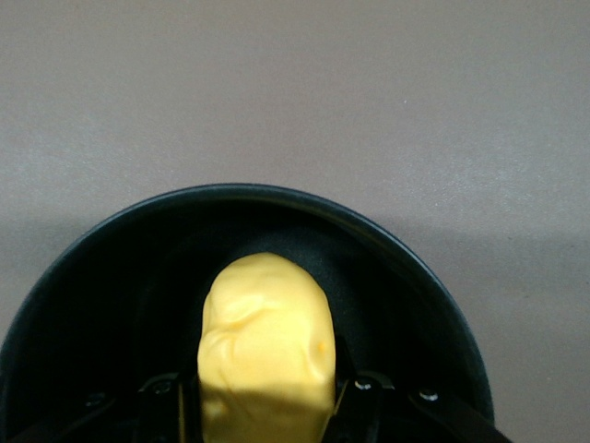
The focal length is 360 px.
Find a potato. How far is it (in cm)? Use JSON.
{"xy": [267, 342], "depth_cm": 11.4}
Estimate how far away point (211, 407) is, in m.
0.113
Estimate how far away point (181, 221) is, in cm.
17.5
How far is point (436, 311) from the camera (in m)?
0.121
